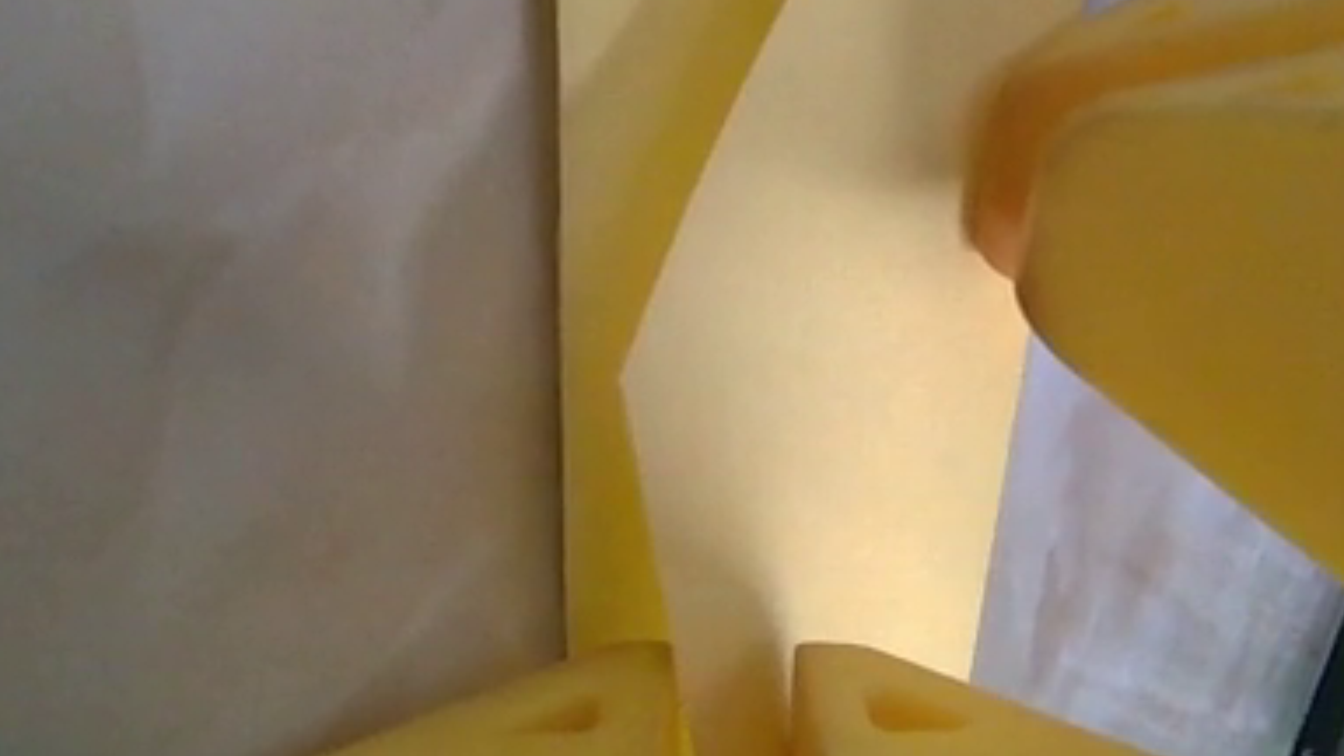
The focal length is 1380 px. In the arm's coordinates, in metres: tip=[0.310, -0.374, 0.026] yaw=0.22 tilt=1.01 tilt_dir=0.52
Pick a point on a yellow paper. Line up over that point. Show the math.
Yellow paper: pixel (827, 355)
Spot straight below the gripper: (728, 707)
Offset right in the picture ≈ 0.015 m
Offset up in the picture ≈ 0.021 m
Picture right, in the arm's axes = (cos(yaw), sin(yaw)) = (cos(0.22), sin(0.22)) = (0.976, 0.218)
Picture up, in the arm's axes = (-sin(yaw), cos(yaw)) = (-0.218, 0.976)
Move = offset right × picture right + offset up × picture up = 0.015 × (0.976, 0.218) + 0.021 × (-0.218, 0.976) = (0.010, 0.024) m
Goal = tip + move = (0.310, -0.374) + (0.010, 0.024) = (0.320, -0.350) m
Distance to move = √(0.010² + 0.024²) = 0.026 m
Lined up before the move (within 0.02 m)? 0.026 ≥ 0.02, so no
